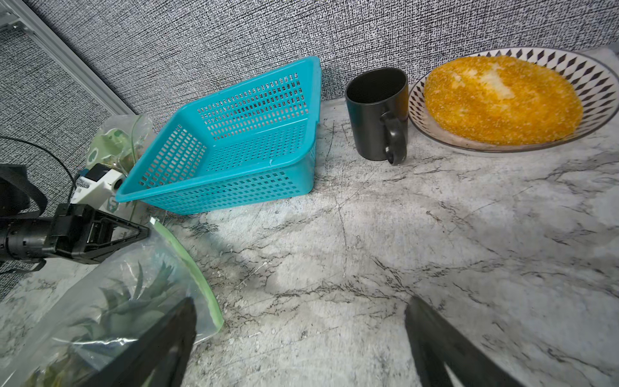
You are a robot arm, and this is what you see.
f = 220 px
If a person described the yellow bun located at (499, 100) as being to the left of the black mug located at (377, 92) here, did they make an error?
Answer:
Yes
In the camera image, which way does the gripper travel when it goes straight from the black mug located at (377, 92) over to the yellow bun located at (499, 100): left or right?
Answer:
Right
